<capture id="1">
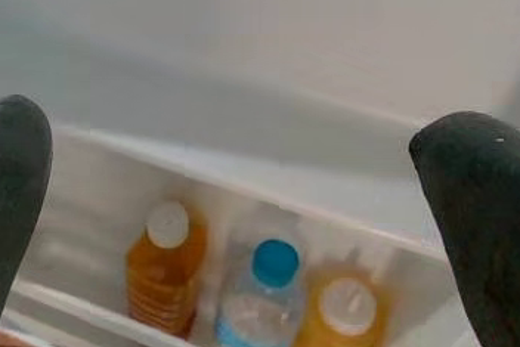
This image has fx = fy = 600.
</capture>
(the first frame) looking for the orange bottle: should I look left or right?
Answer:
left
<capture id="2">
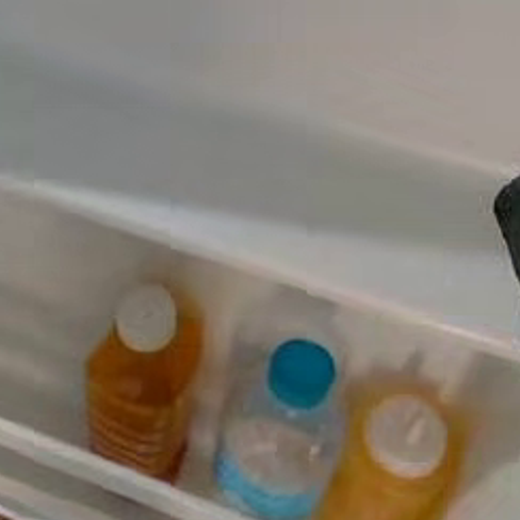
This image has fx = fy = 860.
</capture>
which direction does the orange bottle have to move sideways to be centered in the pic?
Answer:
right
